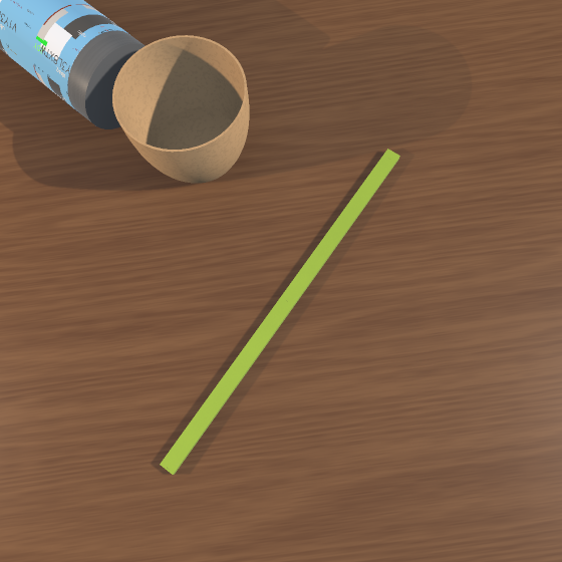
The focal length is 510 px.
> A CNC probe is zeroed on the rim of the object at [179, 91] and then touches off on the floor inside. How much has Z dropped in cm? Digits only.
5.4
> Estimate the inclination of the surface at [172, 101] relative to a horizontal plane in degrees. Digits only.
72
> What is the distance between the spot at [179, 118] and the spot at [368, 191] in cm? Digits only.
13.5
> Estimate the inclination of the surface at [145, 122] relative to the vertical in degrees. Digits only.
15
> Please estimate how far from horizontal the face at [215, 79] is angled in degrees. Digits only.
80
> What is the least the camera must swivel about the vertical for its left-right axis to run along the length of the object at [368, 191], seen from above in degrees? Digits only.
55
